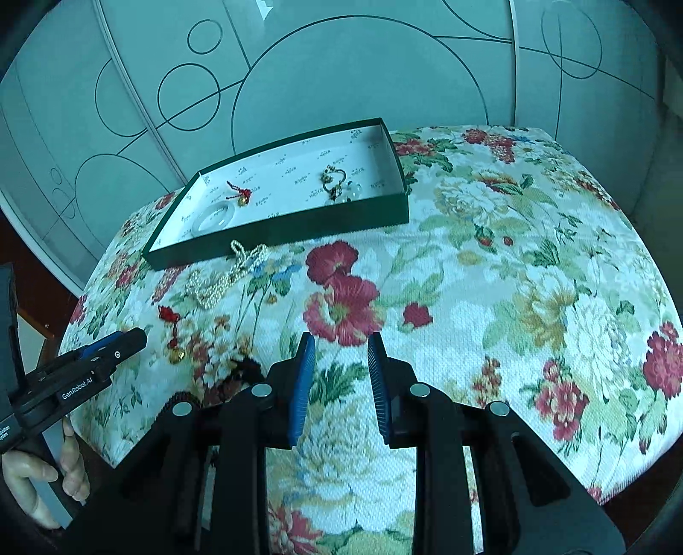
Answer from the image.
> distance camera the green tray located at (278, 235)
A: 24.8 cm
B: 85.9 cm
C: 46.2 cm
A
> Guess how far pixel (148, 135) is from the lens.
A: 27.2 cm
B: 39.9 cm
C: 18.5 cm
D: 12.6 cm
B
> Under 7 cm from the camera, the flowered cloth located at (534, 256)?
A: No
B: Yes
A
> Estimate the depth separation of pixel (141, 194) relative to pixel (163, 310).
A: 66.1 cm
B: 99.9 cm
C: 43.7 cm
D: 28.9 cm
D
> So which is further, pixel (421, 230) or pixel (380, 367)?
A: pixel (421, 230)
B: pixel (380, 367)
A
> How far is pixel (403, 276) from me, looking through this camera?
A: 11.8 cm
B: 4.1 cm
C: 7.0 cm
D: 20.1 cm
D
